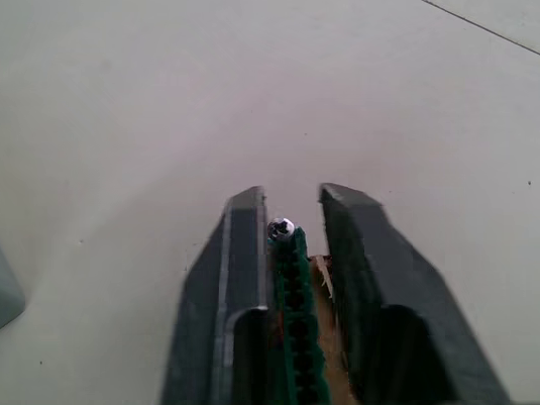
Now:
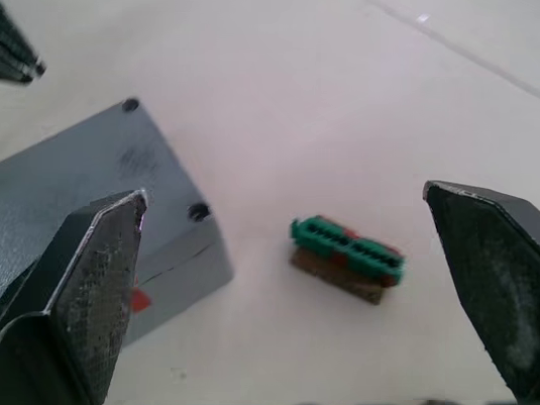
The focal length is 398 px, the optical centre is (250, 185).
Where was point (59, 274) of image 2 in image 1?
on the gripper
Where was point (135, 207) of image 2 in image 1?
on the gripper
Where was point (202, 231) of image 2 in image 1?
out of view
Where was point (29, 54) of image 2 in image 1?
out of view
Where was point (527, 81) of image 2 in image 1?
[443, 12]
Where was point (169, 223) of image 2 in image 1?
out of view
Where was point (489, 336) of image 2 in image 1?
on the gripper
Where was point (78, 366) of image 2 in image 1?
on the gripper
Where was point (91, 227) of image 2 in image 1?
on the gripper
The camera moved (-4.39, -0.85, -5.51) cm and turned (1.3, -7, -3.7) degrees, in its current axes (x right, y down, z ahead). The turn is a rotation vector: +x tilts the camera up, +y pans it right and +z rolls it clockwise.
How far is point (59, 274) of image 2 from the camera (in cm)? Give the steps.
Same point in image 1: it moves with the camera, so can't triangulate
Estimated depth ≈ 6.1 cm
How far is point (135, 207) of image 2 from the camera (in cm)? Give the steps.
Same point in image 1: it moves with the camera, so can't triangulate
Estimated depth ≈ 9.3 cm
